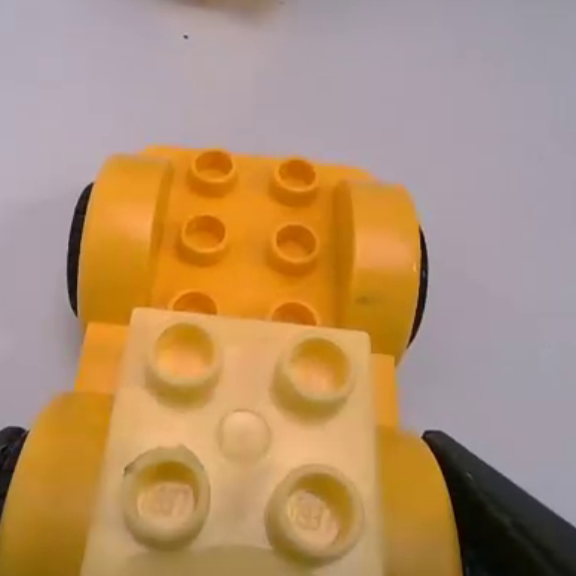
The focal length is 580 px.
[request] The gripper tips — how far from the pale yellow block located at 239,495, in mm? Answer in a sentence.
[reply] From the end effector fingertips to the pale yellow block located at 239,495 it is 31 mm.
